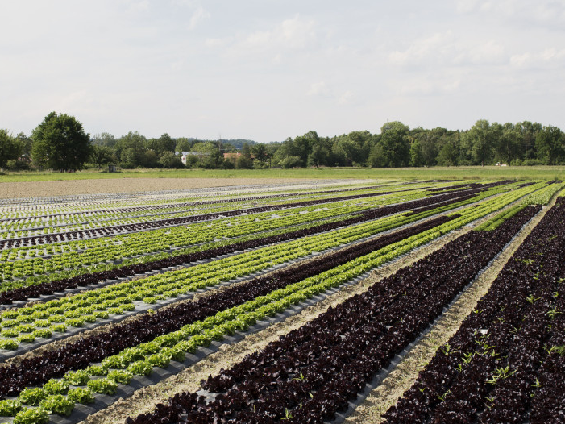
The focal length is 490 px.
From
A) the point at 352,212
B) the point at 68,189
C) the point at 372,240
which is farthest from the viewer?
the point at 68,189

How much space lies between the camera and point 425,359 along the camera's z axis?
11780 millimetres

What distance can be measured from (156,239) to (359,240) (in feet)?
37.3

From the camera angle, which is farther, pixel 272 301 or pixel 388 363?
pixel 272 301

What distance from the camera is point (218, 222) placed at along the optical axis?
34.9 meters

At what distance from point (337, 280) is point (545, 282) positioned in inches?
273

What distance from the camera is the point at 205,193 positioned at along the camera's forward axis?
62499mm

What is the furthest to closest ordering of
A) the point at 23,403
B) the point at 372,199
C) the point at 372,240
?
1. the point at 372,199
2. the point at 372,240
3. the point at 23,403

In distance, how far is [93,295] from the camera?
51.5 ft

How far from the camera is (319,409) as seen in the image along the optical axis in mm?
8576

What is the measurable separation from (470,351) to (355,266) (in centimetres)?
971

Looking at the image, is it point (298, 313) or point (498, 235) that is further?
point (498, 235)

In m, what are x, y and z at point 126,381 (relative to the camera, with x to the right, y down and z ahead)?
(-3.22, 3.49, 9.80)

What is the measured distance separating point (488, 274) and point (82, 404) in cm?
1663

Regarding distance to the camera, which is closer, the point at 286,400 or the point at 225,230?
the point at 286,400

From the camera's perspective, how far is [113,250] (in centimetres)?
2357

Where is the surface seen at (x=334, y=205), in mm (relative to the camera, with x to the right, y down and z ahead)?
(4637, -517, 46487)

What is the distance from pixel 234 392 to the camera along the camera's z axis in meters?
9.05

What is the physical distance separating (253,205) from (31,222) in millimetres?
20471

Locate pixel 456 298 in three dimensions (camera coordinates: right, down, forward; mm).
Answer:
(5747, 2916, 17091)

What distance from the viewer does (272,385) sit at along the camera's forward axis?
9801 millimetres

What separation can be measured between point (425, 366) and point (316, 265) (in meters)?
9.81

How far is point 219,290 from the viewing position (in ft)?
56.2
